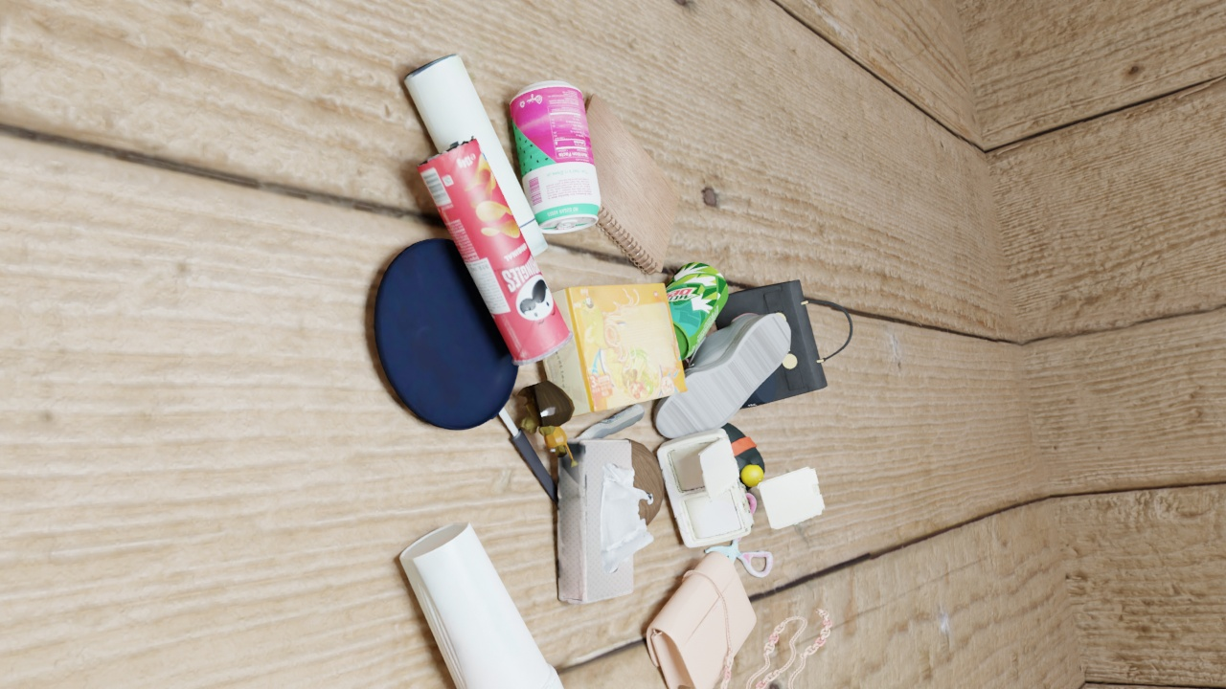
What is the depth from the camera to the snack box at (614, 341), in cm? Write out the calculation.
Edges: (541, 361), (682, 362)
Actual size parallel to the image plane: about 16.9 cm
Size in pixels = sqrt((682 - 541)^2 + (362 - 361)^2) = 141 px
Focal length: about 880 px
Distance = focal length * actual size / size in pixels = 880 * 16.9 / 141 = 105.5 cm
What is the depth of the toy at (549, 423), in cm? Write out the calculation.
Edges: (523, 388), (572, 467)
Actual size parallel to the image plane: about 10.1 cm
Size in pixels = sqrt((572 - 523)^2 + (467 - 388)^2) = 93 px
Distance = focal length * actual size / size in pixels = 880 * 10.1 / 93 = 95.6 cm
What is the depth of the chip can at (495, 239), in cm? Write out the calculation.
Edges: (444, 151), (544, 359)
Actual size parallel to the image plane: about 24.0 cm
Size in pixels = sqrt((544 - 444)^2 + (359 - 151)^2) = 231 px
Distance = focal length * actual size / size in pixels = 880 * 24.0 / 231 = 91.4 cm
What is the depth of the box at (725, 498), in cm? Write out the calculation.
Edges: (670, 507), (815, 470)
Actual size parallel to the image plane: about 18.7 cm
Size in pixels = sqrt((815 - 670)^2 + (507 - 470)^2) = 150 px
Distance = focal length * actual size / size in pixels = 880 * 18.7 / 150 = 109.7 cm
